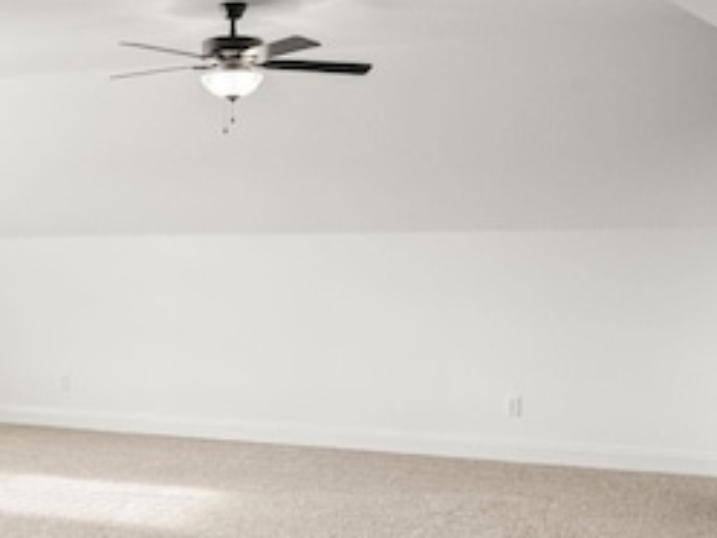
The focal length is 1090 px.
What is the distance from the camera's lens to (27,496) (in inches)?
224

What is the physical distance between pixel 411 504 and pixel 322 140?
7.78 feet

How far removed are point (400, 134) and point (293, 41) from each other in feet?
7.41

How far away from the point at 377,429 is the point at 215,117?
239 centimetres

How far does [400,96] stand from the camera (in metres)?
6.59

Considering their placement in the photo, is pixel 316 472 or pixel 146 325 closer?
pixel 316 472

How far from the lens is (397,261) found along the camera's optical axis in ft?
24.8

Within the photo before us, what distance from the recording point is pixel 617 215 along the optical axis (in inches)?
284

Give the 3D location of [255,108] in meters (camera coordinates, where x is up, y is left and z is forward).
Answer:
(1.00, 0.65, 6.81)

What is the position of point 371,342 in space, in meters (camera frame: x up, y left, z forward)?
(-0.50, -0.07, 7.59)

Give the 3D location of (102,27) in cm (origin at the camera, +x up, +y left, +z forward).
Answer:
(125, 132, 549)

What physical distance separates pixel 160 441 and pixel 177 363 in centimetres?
62

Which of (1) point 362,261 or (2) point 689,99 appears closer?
(2) point 689,99

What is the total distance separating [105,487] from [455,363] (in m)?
2.58

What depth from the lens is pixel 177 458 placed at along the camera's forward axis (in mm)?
6967

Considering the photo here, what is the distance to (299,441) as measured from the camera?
302 inches

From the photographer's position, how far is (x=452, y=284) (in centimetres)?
751

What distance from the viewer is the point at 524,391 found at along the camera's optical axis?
7.39 metres

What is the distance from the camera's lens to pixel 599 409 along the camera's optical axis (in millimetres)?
7281

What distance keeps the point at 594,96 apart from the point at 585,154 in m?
0.47

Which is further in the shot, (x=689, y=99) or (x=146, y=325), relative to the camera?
(x=146, y=325)
